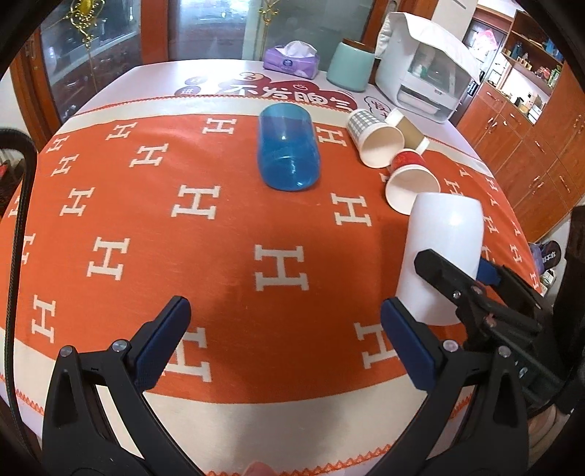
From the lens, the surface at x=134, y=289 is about 16.6 cm away.
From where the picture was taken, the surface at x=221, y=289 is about 18.5 cm away.
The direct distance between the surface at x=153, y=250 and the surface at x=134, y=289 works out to 4.3 cm.
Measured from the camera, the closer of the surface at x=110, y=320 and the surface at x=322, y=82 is the surface at x=110, y=320.
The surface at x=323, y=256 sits 22.2 cm from the camera.
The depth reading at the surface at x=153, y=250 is 18.9 cm.
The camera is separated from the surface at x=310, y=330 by 18.0 cm.
